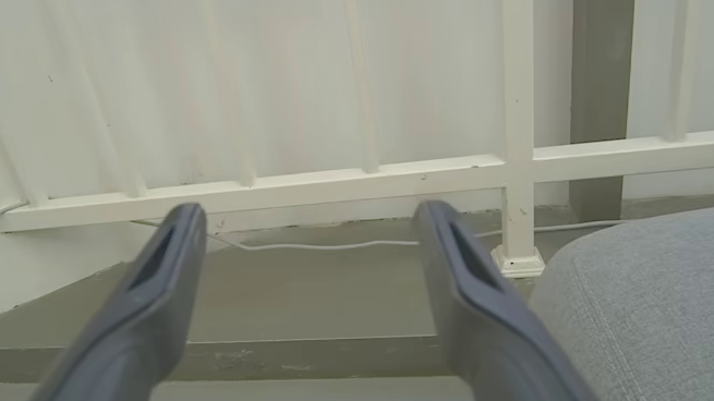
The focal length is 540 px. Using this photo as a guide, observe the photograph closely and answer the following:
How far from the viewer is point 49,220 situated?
858mm

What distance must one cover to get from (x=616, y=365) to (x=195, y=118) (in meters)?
0.862

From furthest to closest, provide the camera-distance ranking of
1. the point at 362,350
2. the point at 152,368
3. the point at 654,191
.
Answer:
1. the point at 654,191
2. the point at 362,350
3. the point at 152,368

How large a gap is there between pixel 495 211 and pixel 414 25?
1.208 ft

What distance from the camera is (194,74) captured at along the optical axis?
98.1 cm

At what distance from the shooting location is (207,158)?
1.058m

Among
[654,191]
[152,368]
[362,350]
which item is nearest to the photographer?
[152,368]

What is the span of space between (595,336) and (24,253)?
0.930 metres

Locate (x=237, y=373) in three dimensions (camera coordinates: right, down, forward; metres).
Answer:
(-0.179, 0.260, 0.797)

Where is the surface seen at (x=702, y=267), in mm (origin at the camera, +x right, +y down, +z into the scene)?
(227, 44, 380)

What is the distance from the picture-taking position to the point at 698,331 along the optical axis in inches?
13.24

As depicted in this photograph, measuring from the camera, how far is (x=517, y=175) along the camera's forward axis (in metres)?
0.771

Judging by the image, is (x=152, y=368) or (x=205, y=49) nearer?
(x=152, y=368)

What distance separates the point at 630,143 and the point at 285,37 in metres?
0.570

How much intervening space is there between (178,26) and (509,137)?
61.0cm

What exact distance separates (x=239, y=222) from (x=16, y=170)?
0.413 meters

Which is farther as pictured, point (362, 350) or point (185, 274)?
point (362, 350)

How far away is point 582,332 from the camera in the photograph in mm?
390

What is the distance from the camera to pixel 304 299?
2.790 feet

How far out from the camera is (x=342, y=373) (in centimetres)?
77.9

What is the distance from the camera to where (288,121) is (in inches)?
39.96

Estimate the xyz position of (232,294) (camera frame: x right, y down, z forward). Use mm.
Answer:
(-206, 158, 881)

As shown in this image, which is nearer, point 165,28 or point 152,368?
point 152,368
